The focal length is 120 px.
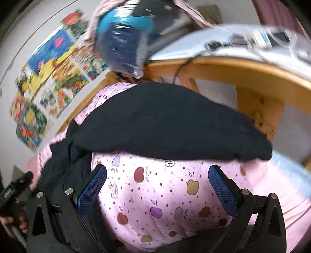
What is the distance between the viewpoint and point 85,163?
0.219 meters

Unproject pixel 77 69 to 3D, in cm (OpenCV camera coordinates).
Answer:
(-78.5, -58.2, 93.8)

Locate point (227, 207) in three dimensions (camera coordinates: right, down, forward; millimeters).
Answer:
(53, 58, 61)

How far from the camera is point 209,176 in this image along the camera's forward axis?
103mm

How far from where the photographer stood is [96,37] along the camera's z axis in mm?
399

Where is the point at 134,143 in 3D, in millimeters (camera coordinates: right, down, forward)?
(-32, 26, 181)

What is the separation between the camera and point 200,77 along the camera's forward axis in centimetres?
30.1

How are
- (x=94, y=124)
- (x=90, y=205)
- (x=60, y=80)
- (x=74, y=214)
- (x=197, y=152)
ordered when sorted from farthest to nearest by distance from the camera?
(x=60, y=80), (x=94, y=124), (x=197, y=152), (x=90, y=205), (x=74, y=214)

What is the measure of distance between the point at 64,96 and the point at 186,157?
1.302 m

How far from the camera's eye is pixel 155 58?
43.7 cm

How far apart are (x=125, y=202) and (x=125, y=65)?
462mm

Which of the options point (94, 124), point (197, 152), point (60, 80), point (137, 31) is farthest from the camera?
point (60, 80)

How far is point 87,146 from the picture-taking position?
0.725ft

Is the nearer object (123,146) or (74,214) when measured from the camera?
(74,214)

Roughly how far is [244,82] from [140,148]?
257mm

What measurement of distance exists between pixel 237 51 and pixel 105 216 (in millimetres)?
431

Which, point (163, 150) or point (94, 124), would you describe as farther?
point (94, 124)

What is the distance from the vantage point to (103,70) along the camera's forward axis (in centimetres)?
109.1

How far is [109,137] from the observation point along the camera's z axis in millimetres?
210

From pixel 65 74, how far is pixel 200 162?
134.1 cm

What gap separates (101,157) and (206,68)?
12.52 inches

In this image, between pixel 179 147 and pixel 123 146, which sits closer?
pixel 179 147

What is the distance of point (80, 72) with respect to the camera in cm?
96.4
